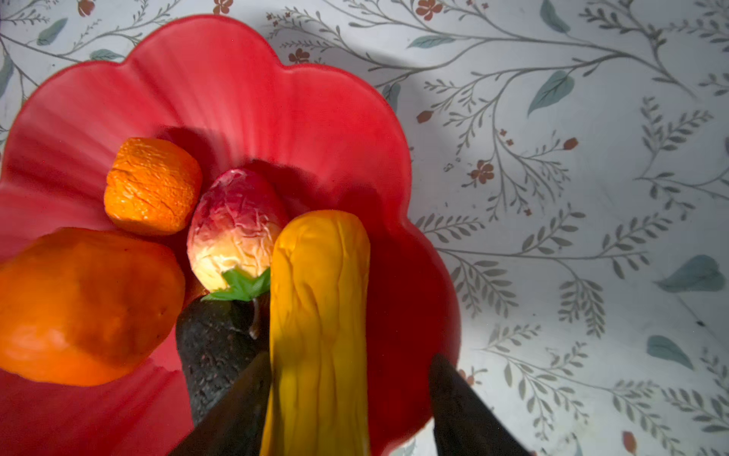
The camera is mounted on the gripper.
the camera and the spot at pixel column 613, row 100 less than 0.23m apart?
[a] Yes
[b] No

a

0.07m: is the spot at pixel column 503, row 94 farther than that from the camera?
[a] No
[b] Yes

b

Estimate the camera's range to the spot at pixel column 461, row 201.
[a] 0.479m
[b] 0.153m
[c] 0.271m
[d] 0.087m

b

What's the range from the camera to the spot at pixel column 436, row 173?
[a] 0.070m
[b] 0.157m
[c] 0.234m
[d] 0.105m

b

Tell me the distance from the viewpoint to the spot at pixel column 651, row 435.
[a] 0.131m
[b] 0.280m

a

The spot at pixel column 513, row 87 is how far from the camera?
[a] 0.307m
[b] 0.155m

b

